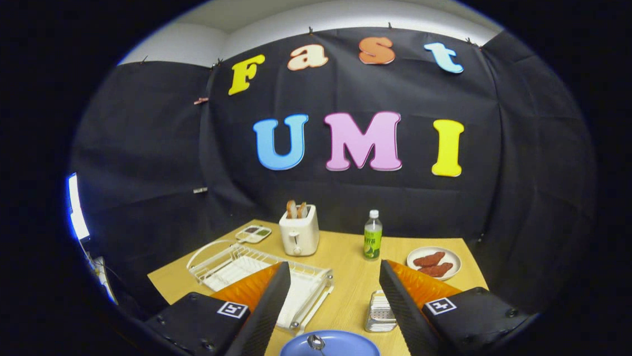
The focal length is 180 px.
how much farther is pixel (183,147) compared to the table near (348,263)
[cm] About 29.9 cm
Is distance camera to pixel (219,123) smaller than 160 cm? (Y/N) Y
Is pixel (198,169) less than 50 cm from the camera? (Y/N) N
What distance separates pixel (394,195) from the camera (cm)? About 74.6 cm
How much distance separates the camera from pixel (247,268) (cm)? About 52.8 cm
